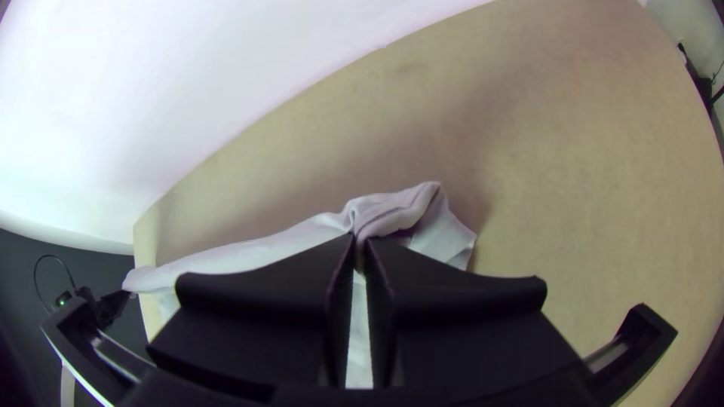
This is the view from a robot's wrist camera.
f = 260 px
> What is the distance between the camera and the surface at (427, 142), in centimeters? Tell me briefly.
The estimated depth of the surface at (427, 142) from the camera is 20.2 centimeters.
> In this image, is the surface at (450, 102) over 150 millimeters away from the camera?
Yes.
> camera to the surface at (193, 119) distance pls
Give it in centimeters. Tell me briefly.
From the viewpoint of this photo, the surface at (193, 119) is 29.2 centimeters away.
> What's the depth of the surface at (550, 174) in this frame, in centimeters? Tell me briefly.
From the viewpoint of this photo, the surface at (550, 174) is 15.1 centimeters away.
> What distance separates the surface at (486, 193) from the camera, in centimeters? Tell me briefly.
In this image, the depth of the surface at (486, 193) is roughly 17.2 centimeters.
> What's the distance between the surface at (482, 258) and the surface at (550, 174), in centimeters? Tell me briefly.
The Euclidean distance from the surface at (482, 258) to the surface at (550, 174) measures 7.9 centimeters.
